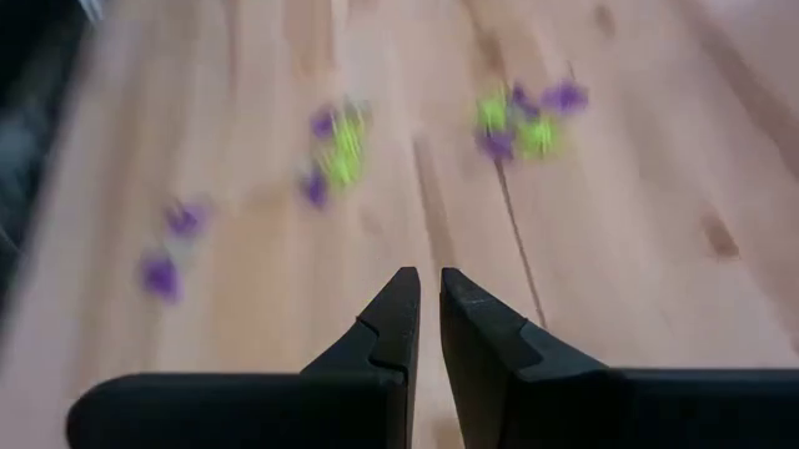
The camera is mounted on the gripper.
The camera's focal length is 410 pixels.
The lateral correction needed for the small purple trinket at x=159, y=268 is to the left.
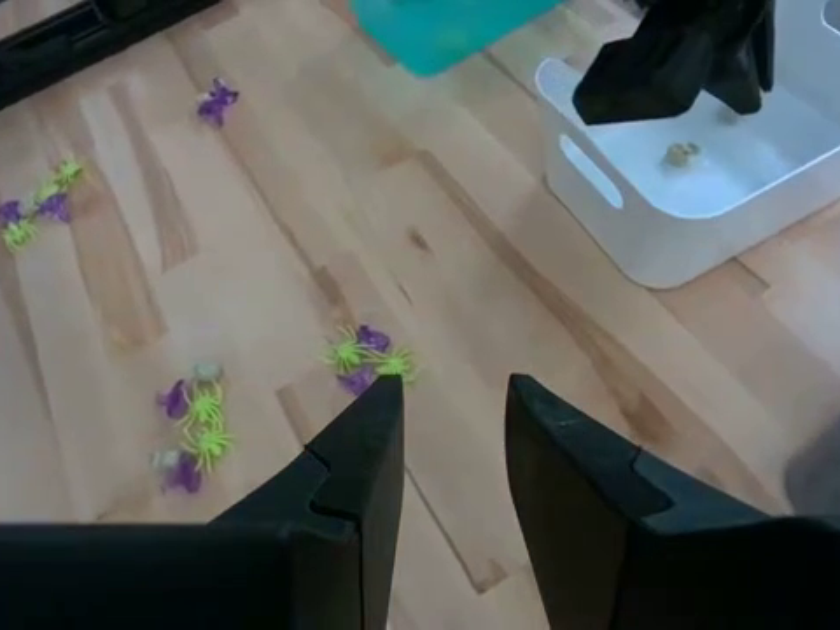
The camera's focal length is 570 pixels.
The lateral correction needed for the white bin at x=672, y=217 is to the right.
